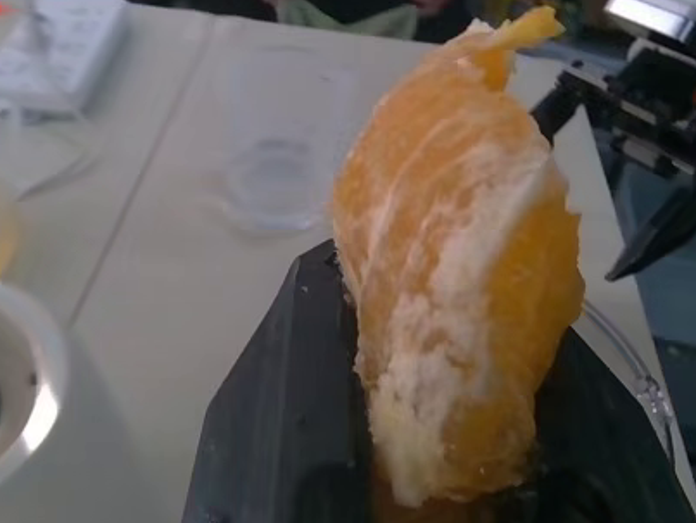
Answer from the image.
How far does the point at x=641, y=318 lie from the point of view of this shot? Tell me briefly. 456 millimetres or so.
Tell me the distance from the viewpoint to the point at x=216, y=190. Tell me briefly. Depth: 519 millimetres.
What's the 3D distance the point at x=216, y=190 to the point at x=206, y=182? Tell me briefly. It comes to 12 millimetres.
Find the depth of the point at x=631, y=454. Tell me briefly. I'd say 62 millimetres.
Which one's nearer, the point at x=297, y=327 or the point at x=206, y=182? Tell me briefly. The point at x=297, y=327 is the nearer one.
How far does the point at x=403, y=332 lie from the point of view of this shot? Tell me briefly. Around 62 millimetres.
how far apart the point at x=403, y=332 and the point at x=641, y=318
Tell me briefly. Just about 438 millimetres.
